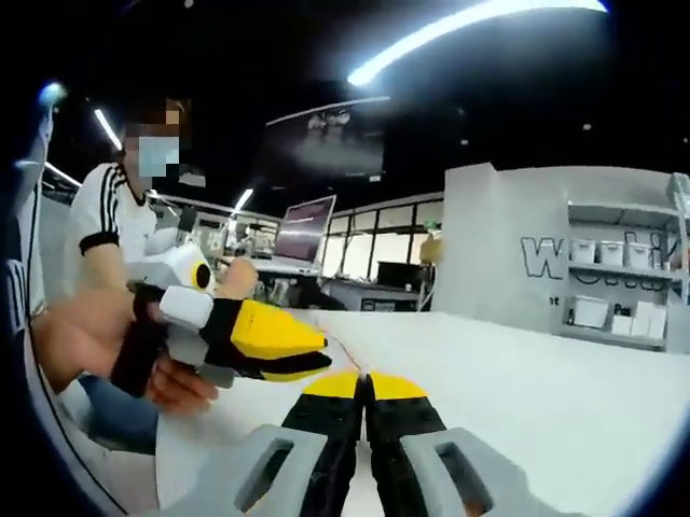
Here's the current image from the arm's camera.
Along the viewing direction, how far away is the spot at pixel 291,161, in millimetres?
801mm
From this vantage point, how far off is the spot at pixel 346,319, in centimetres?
70.1cm
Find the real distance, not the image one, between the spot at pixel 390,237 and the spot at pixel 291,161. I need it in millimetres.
3871mm
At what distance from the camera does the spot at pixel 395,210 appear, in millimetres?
4555mm
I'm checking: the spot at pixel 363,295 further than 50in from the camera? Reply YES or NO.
YES
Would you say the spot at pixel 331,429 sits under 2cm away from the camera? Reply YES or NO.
NO
